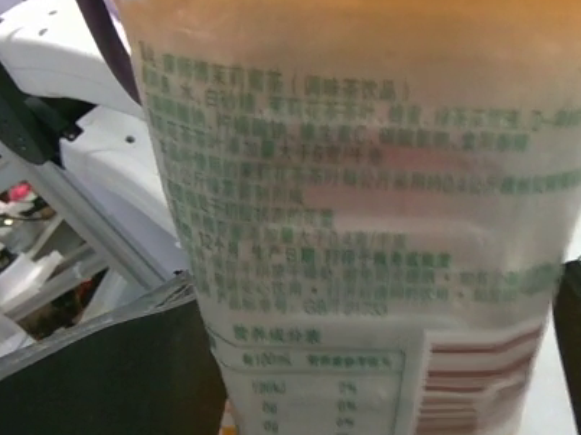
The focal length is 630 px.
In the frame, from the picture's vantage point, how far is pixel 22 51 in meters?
0.436

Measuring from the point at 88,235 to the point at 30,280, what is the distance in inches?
32.68

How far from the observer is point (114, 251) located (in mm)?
837

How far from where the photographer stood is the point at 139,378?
0.101m

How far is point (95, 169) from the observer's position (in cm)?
49.6

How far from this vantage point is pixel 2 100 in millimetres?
473

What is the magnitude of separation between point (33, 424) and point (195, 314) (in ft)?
0.146

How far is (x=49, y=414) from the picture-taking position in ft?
0.250

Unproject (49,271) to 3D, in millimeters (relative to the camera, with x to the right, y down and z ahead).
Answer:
(-553, 125, 1609)

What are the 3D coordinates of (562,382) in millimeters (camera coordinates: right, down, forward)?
(201, 123, 439)

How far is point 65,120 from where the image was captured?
49.3 cm

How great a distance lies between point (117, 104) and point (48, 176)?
0.414 m

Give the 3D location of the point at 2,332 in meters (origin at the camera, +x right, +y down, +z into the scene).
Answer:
(-0.386, 0.156, 0.949)

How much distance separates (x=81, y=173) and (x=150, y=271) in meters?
0.355

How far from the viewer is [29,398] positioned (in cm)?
7.6

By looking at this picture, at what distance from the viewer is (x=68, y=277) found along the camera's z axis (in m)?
1.523
